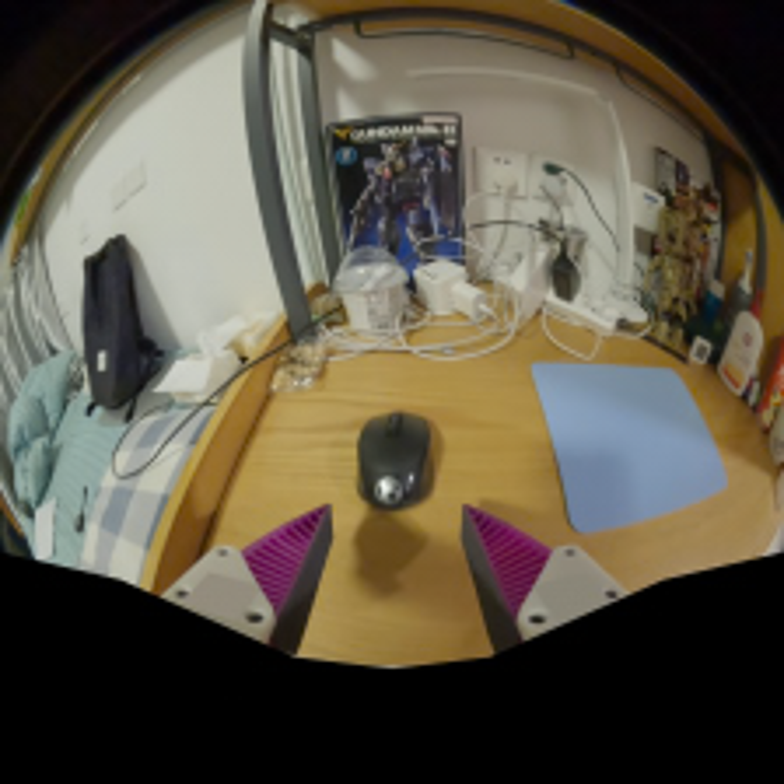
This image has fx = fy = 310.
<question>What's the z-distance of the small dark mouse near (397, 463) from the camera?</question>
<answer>22.8cm.</answer>
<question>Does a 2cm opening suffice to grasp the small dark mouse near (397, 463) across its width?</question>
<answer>No.</answer>
